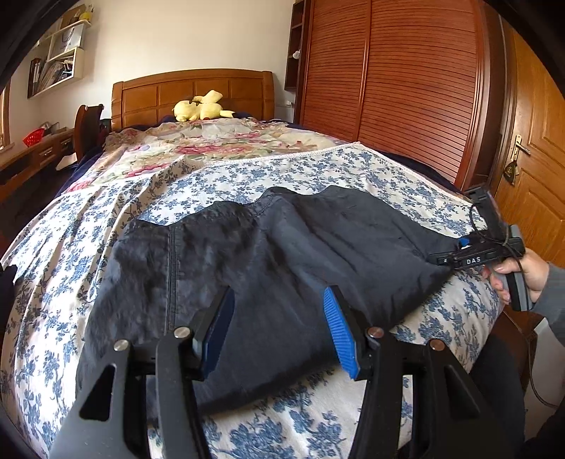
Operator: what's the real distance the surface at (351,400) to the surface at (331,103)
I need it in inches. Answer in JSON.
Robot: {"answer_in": 61.6}
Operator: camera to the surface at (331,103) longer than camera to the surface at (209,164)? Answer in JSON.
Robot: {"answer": true}
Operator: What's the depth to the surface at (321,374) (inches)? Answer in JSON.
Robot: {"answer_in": 6.7}
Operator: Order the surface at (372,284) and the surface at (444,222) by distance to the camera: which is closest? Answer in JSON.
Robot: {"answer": "surface at (372,284)"}
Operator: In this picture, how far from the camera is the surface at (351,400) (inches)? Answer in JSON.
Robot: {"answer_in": 5.8}
